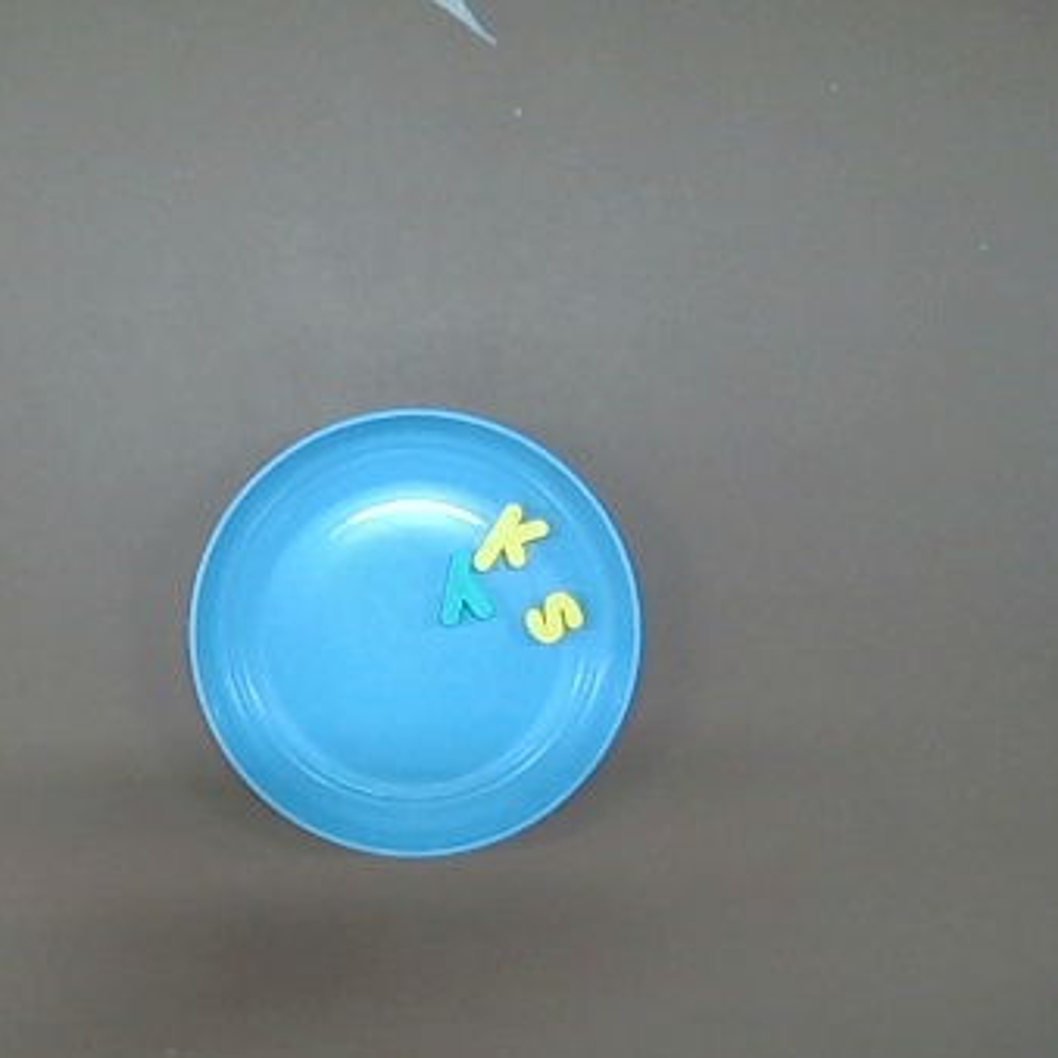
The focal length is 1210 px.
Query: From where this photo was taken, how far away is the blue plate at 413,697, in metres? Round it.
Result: Estimated at 0.55 m.
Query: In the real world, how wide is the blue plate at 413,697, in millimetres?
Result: Something like 197 mm.
